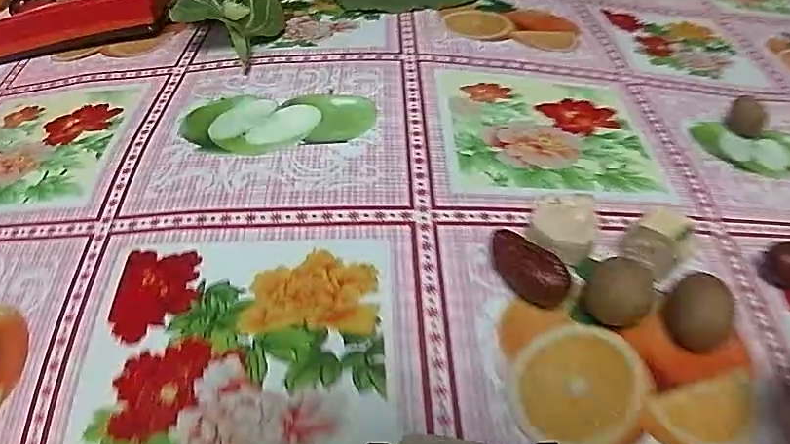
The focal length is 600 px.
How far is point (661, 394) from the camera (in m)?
0.165
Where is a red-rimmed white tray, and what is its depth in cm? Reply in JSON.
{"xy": [108, 4], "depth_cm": 25.0}
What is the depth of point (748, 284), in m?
0.200
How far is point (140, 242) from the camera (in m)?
0.179
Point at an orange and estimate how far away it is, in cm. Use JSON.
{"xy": [579, 387], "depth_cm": 16.4}
